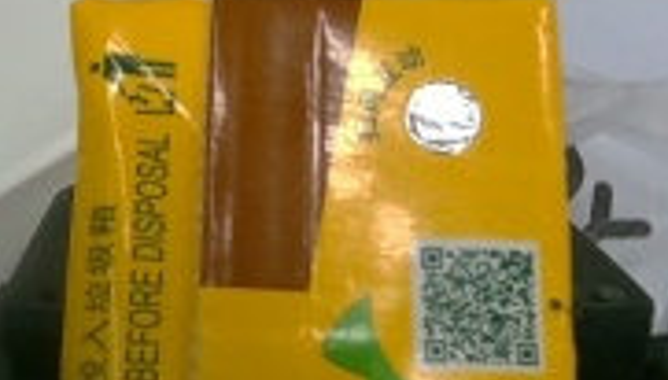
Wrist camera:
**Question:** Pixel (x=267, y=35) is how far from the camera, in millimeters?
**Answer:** 78 millimeters

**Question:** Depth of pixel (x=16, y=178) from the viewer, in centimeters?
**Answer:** 17.0 centimeters

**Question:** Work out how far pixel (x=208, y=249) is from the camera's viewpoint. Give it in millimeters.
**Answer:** 73 millimeters

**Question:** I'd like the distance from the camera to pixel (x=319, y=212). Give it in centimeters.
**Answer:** 7.5 centimeters

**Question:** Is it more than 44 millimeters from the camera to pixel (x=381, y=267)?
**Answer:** yes

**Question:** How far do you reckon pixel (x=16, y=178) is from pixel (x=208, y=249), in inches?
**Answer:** 4.4 inches

